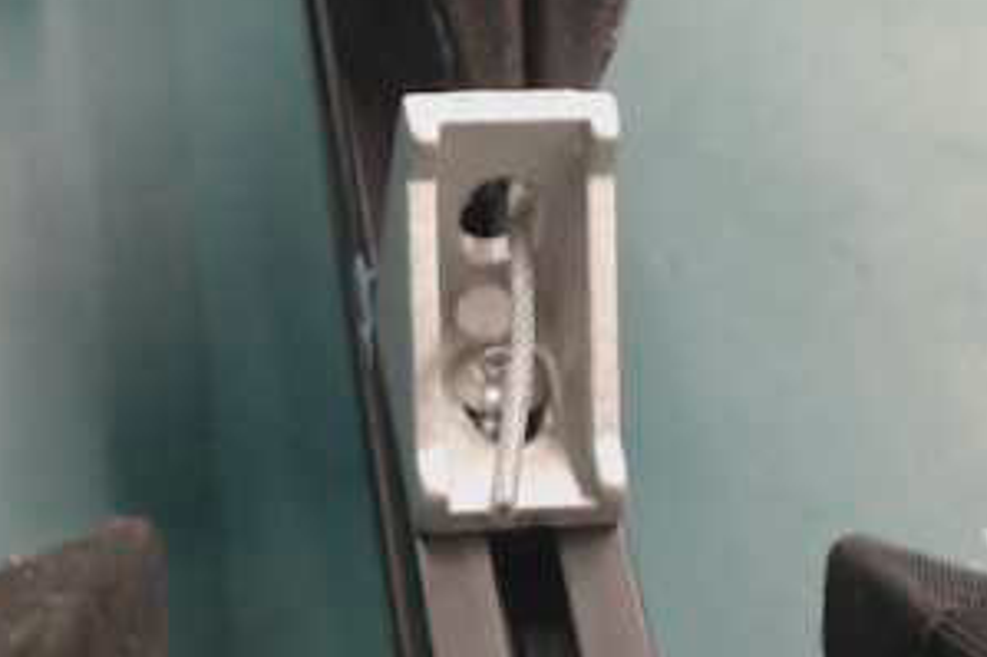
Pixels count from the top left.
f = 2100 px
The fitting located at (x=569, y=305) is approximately 2.2 cm in width.
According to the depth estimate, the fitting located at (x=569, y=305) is 19.0 cm from the camera.
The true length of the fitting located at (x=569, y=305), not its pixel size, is 3.8 cm.
